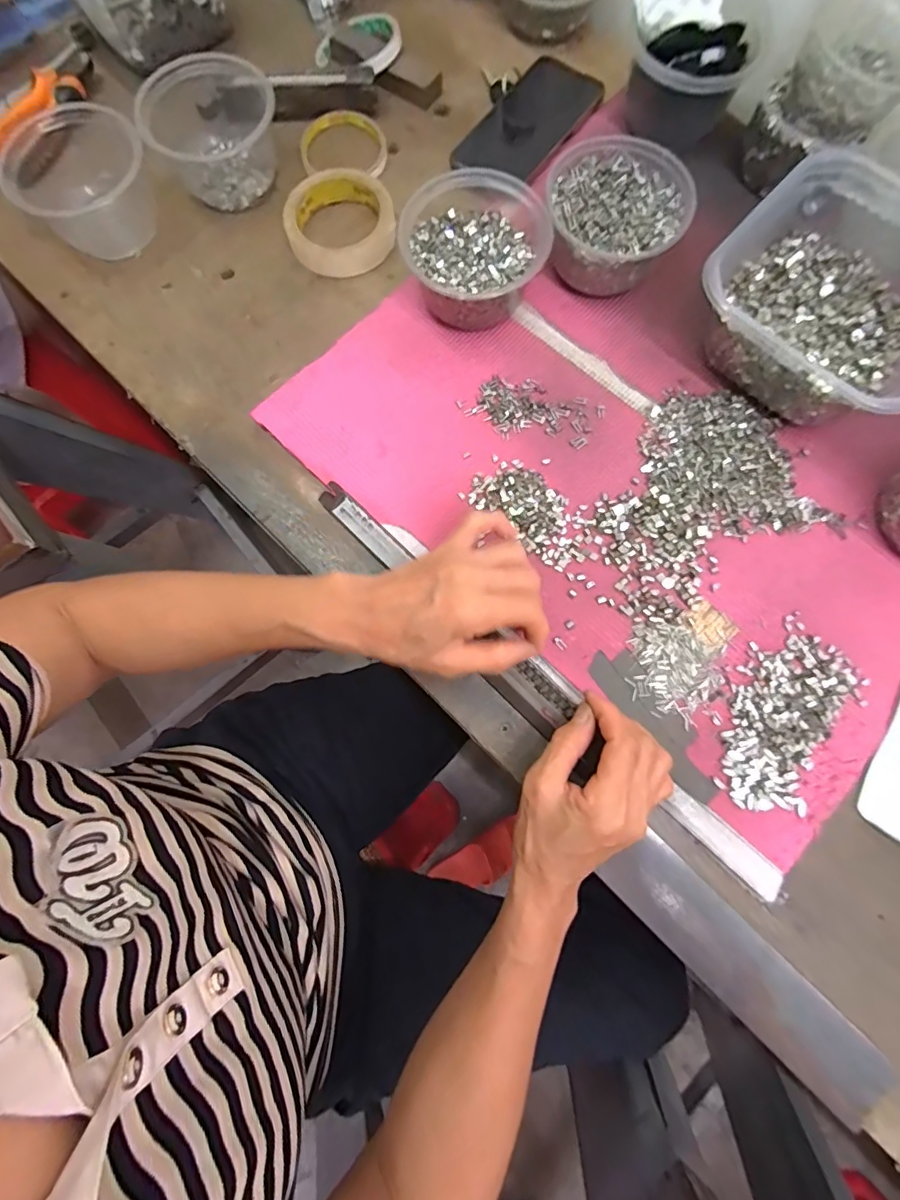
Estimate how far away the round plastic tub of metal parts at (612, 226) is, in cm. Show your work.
Opposite edges: (616, 135), (616, 297)
Actual size ≈ 13.6 cm
Size in the image = 297 - 135 = 162 px
Focal length ≈ 490 px
Depth = focal length * actual size / size in the image = 490 * 13.6 / 162 = 41.1 cm
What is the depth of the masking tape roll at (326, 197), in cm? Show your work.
Opposite edges: (283, 223), (396, 223)
Actual size ≈ 10.4 cm
Size in the image = 396 - 283 = 113 px
Depth = focal length * actual size / size in the image = 490 * 10.4 / 113 = 45.1 cm
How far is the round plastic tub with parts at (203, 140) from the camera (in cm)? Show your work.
Opposite edges: (215, 51), (215, 210)
Actual size ≈ 14.5 cm
Size in the image = 210 - 51 = 159 px
Depth = focal length * actual size / size in the image = 490 * 14.5 / 159 = 44.7 cm
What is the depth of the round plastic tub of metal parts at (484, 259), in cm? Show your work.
Opposite edges: (475, 167), (474, 331)
Actual size ≈ 13.7 cm
Size in the image = sqrt((475 - 474)^2 + (331 - 167)^2) = 164 px
Depth = focal length * actual size / size in the image = 490 * 13.7 / 164 = 40.9 cm
